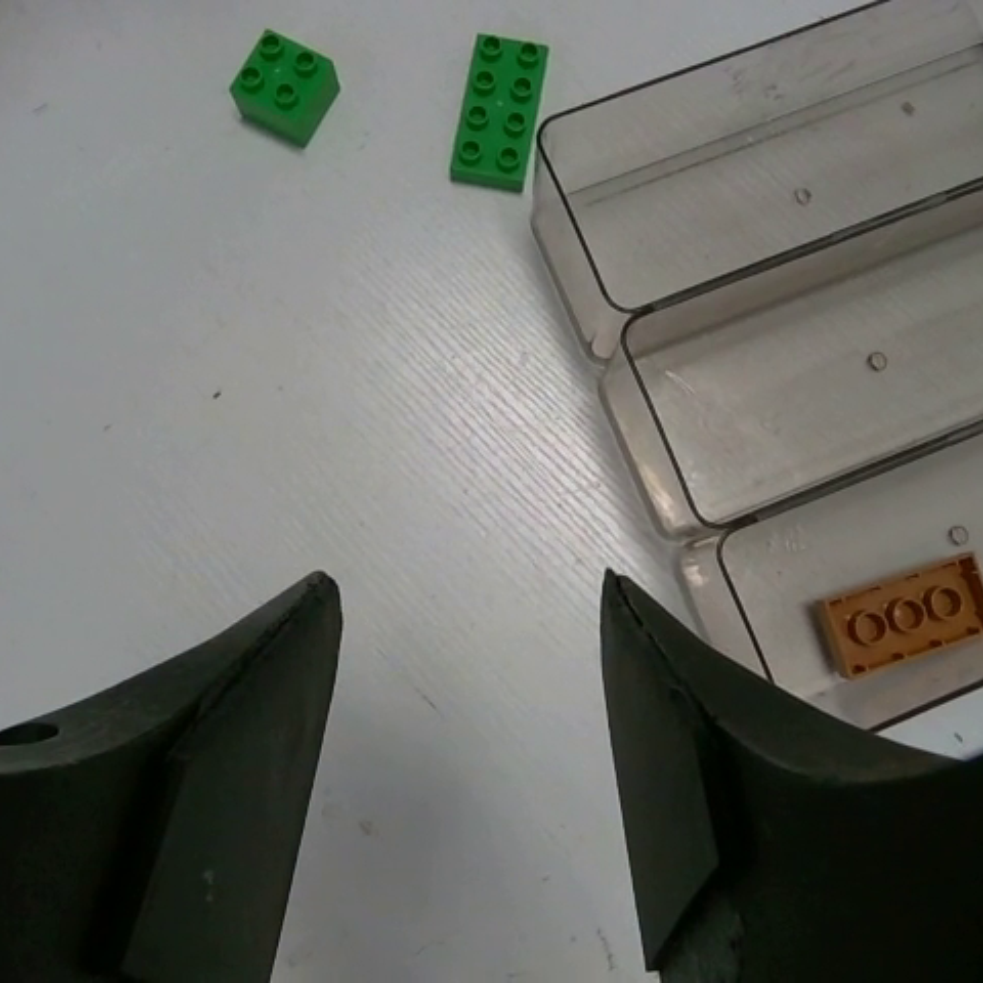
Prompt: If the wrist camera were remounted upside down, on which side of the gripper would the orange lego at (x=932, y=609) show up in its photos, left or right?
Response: Left.

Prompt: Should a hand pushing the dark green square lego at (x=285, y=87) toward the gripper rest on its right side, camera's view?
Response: No.

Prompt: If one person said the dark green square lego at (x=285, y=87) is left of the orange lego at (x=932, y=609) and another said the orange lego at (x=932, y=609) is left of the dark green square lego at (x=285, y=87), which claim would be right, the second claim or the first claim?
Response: The first claim.

